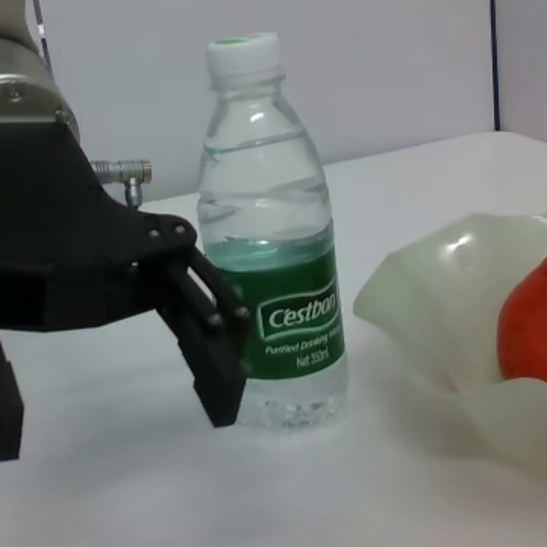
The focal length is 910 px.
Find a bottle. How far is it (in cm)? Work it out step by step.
Pixel: (265, 202)
Edges: (243, 37), (292, 428)
Span in pixels = sqrt((292 - 243)**2 + (428 - 37)**2) = 394 px
Physical span ~ 17.6 cm
Depth = focal length * physical span / span in pixels = 910 * 17.6 / 394 = 40.6 cm
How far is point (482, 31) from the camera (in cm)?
83.8
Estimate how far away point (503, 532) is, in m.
0.336
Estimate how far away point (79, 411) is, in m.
0.472
